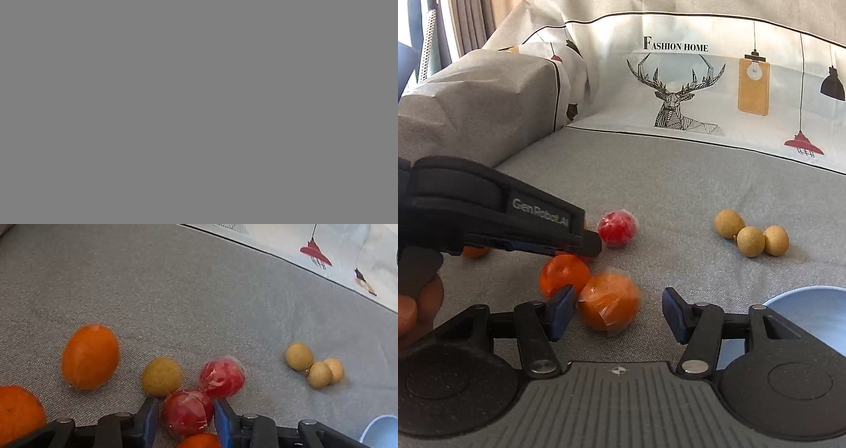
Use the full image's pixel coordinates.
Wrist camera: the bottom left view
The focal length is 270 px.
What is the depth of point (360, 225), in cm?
45.5
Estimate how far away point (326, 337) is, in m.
0.307
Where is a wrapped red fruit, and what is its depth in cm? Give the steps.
Location: (183, 414)
Opposite edges: (181, 390), (192, 435)
Apparent size = sqrt((192 - 181)^2 + (435 - 390)^2) = 46 px
True size ≈ 2.7 cm
Depth = focal length * true size / apparent size = 270 * 2.7 / 46 = 15.8 cm
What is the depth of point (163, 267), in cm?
27.2
